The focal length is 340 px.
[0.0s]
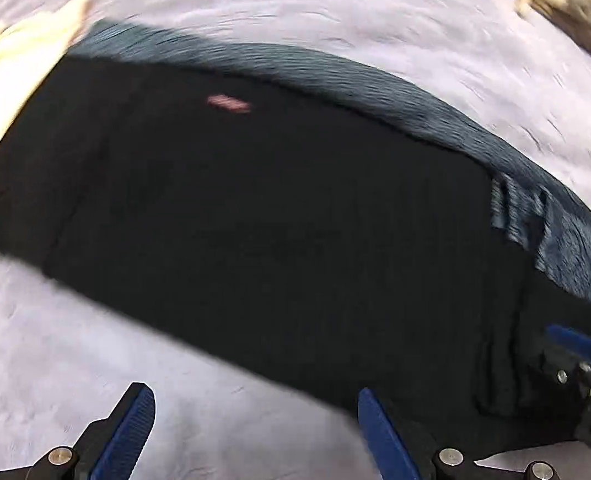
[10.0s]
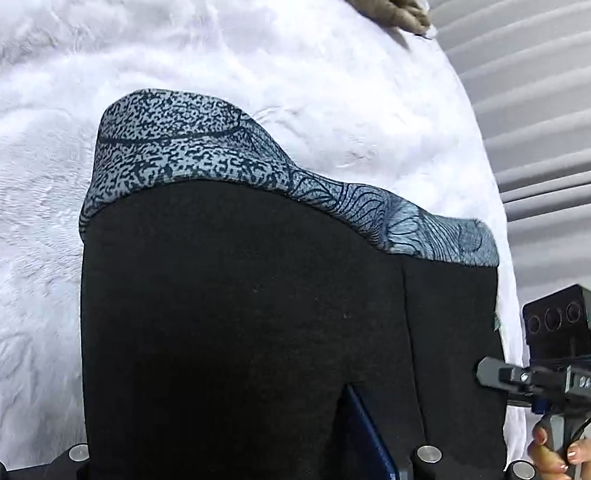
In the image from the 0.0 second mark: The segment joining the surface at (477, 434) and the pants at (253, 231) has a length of 19.1 cm.
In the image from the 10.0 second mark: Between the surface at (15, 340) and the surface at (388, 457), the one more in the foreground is the surface at (388, 457).
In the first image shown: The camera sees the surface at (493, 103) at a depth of 29.6 cm.
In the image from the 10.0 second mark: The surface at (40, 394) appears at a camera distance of 9.9 cm.
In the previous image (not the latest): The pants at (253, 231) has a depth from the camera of 19.3 cm.
